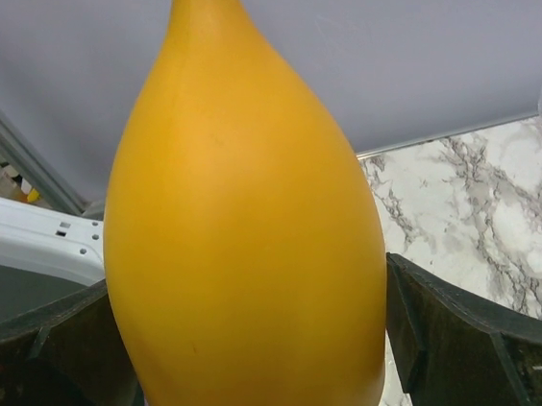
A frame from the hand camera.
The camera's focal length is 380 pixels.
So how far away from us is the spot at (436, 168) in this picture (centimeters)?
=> roughly 55.3 centimeters
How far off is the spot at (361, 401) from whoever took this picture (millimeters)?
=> roughly 106 millimeters
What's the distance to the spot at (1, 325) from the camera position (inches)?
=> roughly 3.5 inches
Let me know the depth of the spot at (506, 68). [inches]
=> roughly 22.5 inches
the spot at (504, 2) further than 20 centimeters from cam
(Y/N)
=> Y
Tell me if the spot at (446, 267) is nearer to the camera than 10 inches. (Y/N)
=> N
